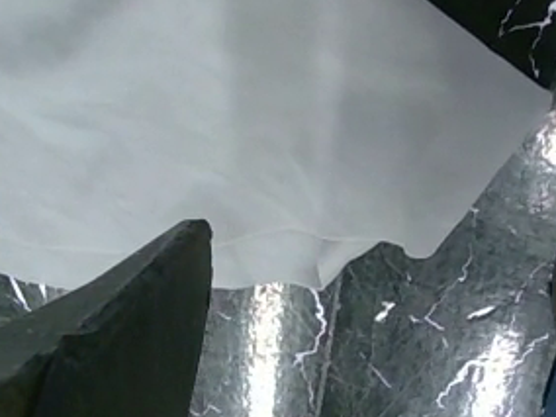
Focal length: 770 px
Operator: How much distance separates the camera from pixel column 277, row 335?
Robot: 23.4 cm.
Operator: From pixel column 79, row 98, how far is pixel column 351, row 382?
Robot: 11.3 cm.
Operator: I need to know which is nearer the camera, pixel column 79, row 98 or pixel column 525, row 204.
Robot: Pixel column 525, row 204.
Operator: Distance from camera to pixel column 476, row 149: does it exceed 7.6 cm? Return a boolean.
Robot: True
